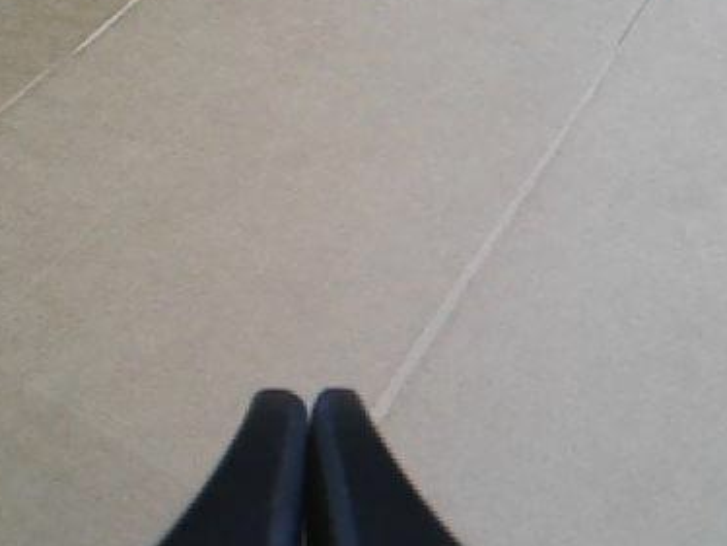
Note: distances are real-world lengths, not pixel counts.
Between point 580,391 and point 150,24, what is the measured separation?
227mm

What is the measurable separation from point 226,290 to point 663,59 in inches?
7.61

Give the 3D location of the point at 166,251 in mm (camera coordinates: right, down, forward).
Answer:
(-66, -7, 320)

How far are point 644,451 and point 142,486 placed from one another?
14.1cm

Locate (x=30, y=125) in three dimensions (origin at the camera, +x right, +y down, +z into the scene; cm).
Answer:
(-12.6, -5.6, 35.4)

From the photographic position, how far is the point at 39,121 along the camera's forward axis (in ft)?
1.165

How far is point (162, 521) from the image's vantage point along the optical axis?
26.7cm

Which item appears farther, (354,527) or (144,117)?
(144,117)

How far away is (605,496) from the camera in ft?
0.897

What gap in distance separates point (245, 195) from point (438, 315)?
0.081m

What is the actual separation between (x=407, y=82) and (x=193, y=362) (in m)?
0.142

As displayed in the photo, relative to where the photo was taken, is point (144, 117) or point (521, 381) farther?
point (144, 117)

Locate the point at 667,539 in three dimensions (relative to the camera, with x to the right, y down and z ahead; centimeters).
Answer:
(7.9, 7.0, 26.7)

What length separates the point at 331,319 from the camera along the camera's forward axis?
1.000ft

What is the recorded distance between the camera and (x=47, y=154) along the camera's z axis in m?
0.345

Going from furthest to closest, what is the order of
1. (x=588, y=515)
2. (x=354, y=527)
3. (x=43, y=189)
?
(x=43, y=189), (x=588, y=515), (x=354, y=527)

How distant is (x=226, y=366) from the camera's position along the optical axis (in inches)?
11.60

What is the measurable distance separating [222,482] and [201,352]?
20.6cm

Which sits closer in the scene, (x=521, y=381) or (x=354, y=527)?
(x=354, y=527)

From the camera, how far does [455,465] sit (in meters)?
0.278

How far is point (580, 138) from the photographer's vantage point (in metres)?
0.351

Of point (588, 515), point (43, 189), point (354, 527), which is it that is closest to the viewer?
point (354, 527)

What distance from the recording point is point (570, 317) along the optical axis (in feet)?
1.004
